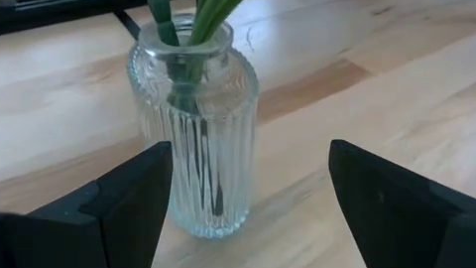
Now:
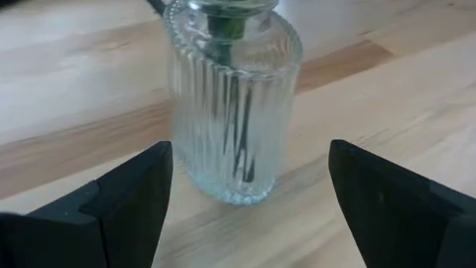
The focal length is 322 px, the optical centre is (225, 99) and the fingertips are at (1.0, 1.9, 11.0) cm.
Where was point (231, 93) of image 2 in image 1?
[192, 132]
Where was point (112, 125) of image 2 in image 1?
[93, 161]
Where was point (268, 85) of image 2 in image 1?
[227, 125]
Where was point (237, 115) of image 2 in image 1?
[199, 155]
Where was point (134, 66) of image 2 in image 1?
[116, 98]
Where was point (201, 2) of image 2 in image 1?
[158, 51]
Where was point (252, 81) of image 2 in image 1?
[212, 123]
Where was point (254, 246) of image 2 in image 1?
out of view
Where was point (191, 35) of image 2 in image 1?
[151, 80]
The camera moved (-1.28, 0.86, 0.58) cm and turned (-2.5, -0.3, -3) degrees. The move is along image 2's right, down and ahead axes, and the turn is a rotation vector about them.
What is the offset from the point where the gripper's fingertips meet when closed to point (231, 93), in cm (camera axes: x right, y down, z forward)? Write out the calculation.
In image 1: (192, 132)
Lens distortion: small
Without the rotation = (192, 132) rotated by (2.5, 0.3, 3) degrees = (193, 116)
Parallax in x = 193 - 231 = -38 px
Pixels from centre = 193 - 225 = -32 px
Depth = (focal length * move right - pixels from centre * move ahead) / parallax = (322 * (-1.28) - (-32) * 0.58) / (-38) = (-412.16 - (-18.56)) / (-38) = -393.6 / (-38) = 10.4 cm
Right of the camera = (x - centre x) * depth / focal length = (231 - 225) * 10.4 / 322 = 0.2 cm
Down from the camera = (y - centre y) * depth / focal length = (93 - 99) * 10.4 / 322 = -0.2 cm
From the fingertips = (right, down, depth) - fingertips = (0.2, -0.2, 10.4) - (1.0, 1.9, 11.0) = (-0.8, -2.1, -0.6) cm
Between the fingers? no
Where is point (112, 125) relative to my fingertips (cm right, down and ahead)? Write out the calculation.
In image 1: (93, 161)
Lens distortion: small
Without the rotation = (93, 161) rotated by (2.5, 0.3, 3) degrees = (93, 140)
Parallax in x = 93 - 112 = -19 px
Pixels from centre = 93 - 225 = -132 px
Depth = (focal length * move right - pixels from centre * move ahead) / parallax = (322 * (-1.28) - (-132) * 0.58) / (-19) = (-412.16 - (-76.56)) / (-19) = -335.6 / (-19) = 17.7 cm
Right of the camera = (x - centre x) * depth / focal length = (112 - 225) * 17.7 / 322 = -6.2 cm
Down from the camera = (y - centre y) * depth / focal length = (125 - 99) * 17.7 / 322 = 1.4 cm
From the fingertips = (right, down, depth) - fingertips = (-6.2, 1.4, 17.7) - (1.0, 1.9, 11.0) = (-7.2, -0.5, 6.7) cm
Between the fingers? no
